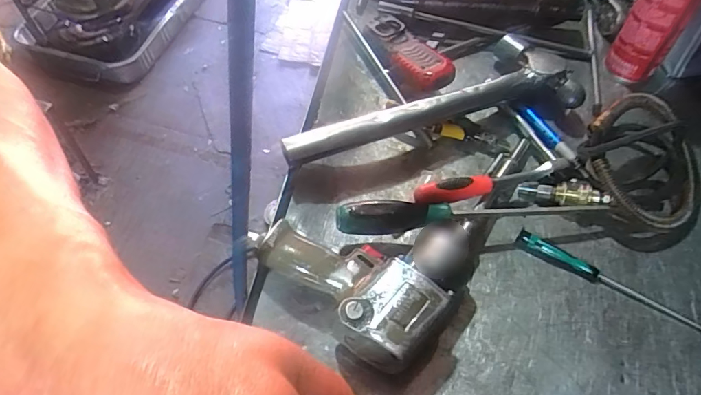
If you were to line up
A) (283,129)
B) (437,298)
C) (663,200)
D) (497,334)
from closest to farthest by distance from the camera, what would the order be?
1. (437,298)
2. (497,334)
3. (663,200)
4. (283,129)

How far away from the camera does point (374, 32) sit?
637 mm

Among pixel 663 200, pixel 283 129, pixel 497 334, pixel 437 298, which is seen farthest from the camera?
pixel 283 129

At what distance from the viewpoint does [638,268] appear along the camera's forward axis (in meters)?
0.503

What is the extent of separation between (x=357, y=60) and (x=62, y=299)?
1.831 ft

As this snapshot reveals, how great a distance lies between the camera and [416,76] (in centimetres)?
57.5

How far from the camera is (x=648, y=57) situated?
60.6cm

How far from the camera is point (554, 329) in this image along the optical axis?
45.9cm

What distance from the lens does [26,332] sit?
139 millimetres

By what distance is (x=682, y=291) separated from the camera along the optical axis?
487mm

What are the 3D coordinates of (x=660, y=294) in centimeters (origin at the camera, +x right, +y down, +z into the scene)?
(31.8, 10.0, 48.5)

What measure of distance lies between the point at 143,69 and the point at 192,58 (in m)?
0.186

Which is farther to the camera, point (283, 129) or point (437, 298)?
point (283, 129)

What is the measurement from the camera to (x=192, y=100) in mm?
1703

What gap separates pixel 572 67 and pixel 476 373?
44.4 centimetres

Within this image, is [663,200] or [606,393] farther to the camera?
[663,200]

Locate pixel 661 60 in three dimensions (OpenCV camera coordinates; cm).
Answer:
(40.6, -17.8, 61.7)

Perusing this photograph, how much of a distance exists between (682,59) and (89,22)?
1834mm

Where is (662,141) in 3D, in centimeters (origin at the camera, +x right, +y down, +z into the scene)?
(37.6, -6.8, 57.0)

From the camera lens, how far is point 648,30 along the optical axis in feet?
1.907

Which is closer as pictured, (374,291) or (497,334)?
(374,291)

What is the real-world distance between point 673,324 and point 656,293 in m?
0.033

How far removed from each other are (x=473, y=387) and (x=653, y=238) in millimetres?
274
